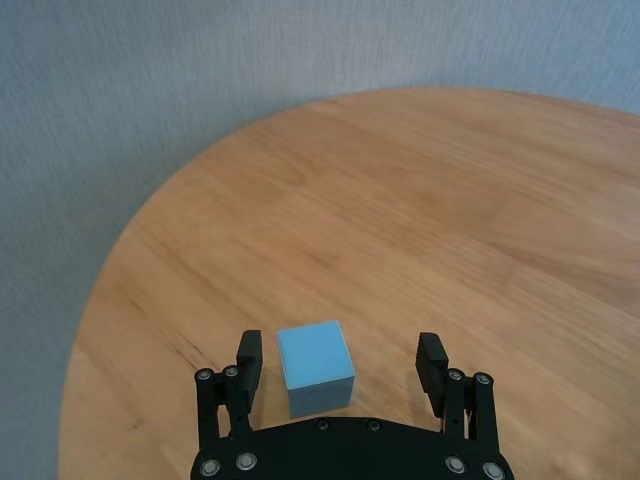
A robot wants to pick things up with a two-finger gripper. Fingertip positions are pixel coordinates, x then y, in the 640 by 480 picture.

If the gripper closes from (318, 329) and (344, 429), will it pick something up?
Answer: Yes

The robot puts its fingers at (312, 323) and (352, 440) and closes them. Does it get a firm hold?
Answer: Yes

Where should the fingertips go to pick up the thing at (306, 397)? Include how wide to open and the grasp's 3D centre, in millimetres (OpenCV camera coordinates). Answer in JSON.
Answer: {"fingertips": [[260, 389], [365, 367]], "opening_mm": 53, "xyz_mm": [-1, 66, 192]}

